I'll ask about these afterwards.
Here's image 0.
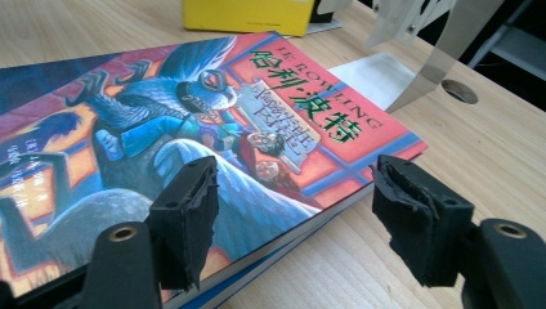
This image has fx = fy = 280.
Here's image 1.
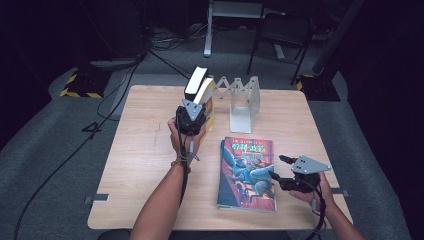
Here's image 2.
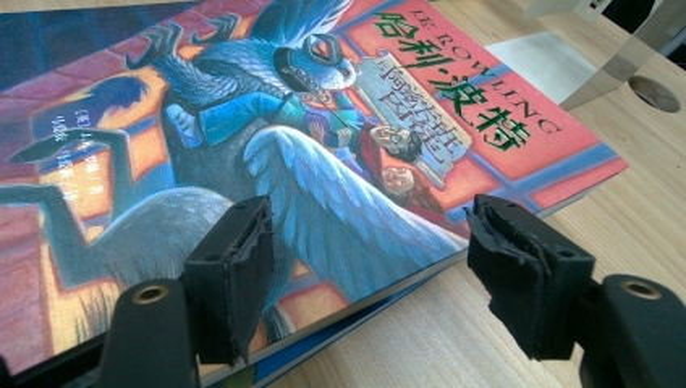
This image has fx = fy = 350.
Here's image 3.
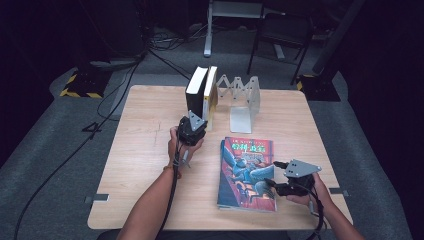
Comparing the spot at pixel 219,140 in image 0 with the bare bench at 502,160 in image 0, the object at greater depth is the bare bench at 502,160 in image 0.
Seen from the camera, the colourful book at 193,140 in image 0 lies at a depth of 154 mm.
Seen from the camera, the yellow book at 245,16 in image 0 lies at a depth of 322 mm.
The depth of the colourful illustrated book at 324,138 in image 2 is 139 mm.
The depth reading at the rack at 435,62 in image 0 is 266 mm.
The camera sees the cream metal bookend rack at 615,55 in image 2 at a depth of 224 mm.
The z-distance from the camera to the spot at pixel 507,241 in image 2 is 84 mm.
